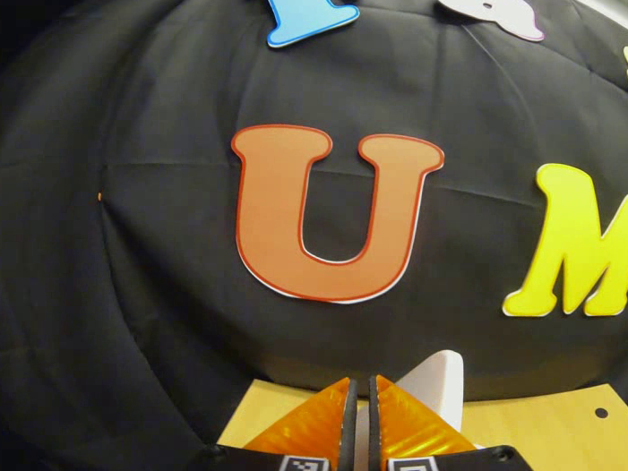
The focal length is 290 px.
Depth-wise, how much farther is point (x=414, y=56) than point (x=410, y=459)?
28.9 centimeters
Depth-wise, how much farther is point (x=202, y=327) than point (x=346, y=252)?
7.0 centimeters
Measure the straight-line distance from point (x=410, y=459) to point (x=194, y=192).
45.1 centimeters
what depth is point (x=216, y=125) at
40.7 centimeters
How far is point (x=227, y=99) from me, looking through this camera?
39.9 centimeters
